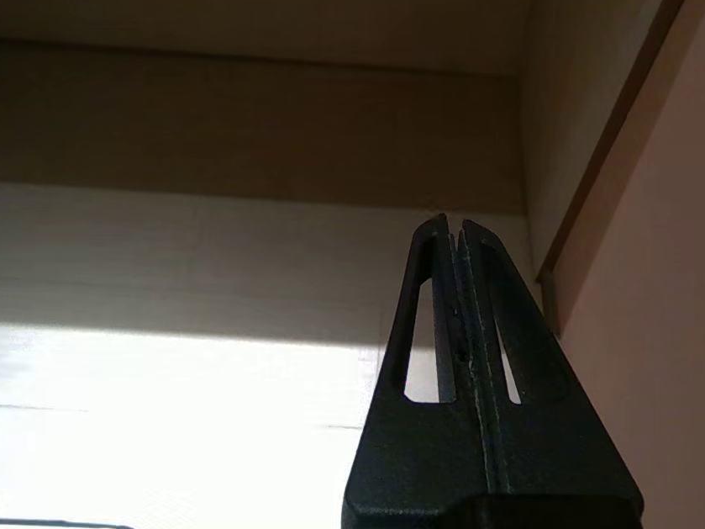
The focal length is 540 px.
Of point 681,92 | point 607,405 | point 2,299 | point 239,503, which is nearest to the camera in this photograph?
point 681,92

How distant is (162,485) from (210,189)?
19.09 inches

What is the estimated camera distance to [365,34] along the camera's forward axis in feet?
3.56

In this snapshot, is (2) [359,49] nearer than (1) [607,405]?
No

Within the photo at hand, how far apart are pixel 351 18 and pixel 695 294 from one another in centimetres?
87.0

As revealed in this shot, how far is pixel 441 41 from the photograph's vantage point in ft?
3.52

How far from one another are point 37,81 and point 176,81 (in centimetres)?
26.8

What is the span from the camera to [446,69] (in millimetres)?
1121

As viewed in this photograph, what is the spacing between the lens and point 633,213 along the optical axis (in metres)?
0.53

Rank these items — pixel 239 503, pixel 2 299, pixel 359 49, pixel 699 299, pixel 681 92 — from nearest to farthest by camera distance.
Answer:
pixel 699 299 < pixel 681 92 < pixel 239 503 < pixel 2 299 < pixel 359 49

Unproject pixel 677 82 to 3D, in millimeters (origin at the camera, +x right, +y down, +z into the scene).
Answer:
(290, -162, 450)

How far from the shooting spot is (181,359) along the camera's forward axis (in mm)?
809

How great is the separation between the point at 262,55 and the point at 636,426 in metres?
1.00

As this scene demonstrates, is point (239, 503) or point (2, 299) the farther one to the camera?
point (2, 299)

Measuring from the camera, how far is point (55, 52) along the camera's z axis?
46.53 inches

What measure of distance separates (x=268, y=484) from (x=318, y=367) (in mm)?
166

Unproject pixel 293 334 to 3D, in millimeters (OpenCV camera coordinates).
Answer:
(-85, 103, 822)

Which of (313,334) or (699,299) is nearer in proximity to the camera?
(699,299)

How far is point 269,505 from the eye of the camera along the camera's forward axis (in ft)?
2.29

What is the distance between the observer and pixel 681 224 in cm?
43.2

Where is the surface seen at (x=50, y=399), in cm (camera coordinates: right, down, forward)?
(-40.7, 18.2, 78.6)

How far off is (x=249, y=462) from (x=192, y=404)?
11.8cm

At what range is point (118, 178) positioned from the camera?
3.265 ft
